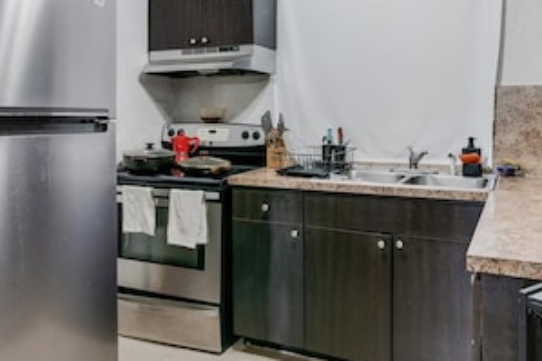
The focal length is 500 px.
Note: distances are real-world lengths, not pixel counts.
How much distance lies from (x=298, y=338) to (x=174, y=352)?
67 centimetres

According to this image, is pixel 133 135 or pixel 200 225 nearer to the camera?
pixel 200 225

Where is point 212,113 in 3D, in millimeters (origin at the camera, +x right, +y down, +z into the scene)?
(-387, -459, 3317)

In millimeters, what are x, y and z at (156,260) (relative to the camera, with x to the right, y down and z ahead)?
(-632, 426, 2839)

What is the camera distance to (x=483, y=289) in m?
1.21

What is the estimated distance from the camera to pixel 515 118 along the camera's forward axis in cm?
270

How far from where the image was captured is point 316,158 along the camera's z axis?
10.3ft

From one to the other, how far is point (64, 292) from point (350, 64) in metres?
2.04

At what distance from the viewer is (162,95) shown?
11.6ft

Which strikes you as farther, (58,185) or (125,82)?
(125,82)

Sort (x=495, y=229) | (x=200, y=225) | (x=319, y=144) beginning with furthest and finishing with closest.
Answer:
1. (x=319, y=144)
2. (x=200, y=225)
3. (x=495, y=229)

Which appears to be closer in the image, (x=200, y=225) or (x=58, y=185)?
(x=58, y=185)

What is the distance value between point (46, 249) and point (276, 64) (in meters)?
1.99

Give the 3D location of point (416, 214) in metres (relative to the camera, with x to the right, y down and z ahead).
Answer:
(0.66, 0.14, 2.31)

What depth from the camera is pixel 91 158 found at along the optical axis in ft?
5.94

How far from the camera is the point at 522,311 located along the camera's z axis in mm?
1047

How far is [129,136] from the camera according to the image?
127 inches

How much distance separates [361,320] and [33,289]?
148cm

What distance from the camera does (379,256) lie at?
7.86 ft

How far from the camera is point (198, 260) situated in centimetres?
274

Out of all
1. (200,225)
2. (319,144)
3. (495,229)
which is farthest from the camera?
(319,144)

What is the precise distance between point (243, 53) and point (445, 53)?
1.16 meters

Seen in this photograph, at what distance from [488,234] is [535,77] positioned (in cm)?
166
